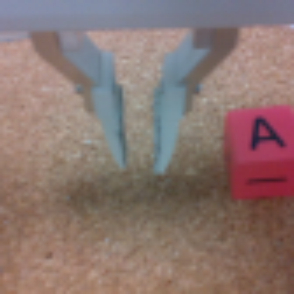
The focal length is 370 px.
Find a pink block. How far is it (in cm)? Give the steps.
Position in the image: (260, 152)
Opposite edges: (259, 110), (259, 194)
Size in the image = 194 - 110 = 84 px
Real size: about 4.3 cm
Distance from the camera = focal length * real size / size in the image = 370 * 4.3 / 84 = 18.9 cm
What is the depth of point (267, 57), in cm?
26.6
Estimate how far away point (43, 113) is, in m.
0.26
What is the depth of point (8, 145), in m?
0.24
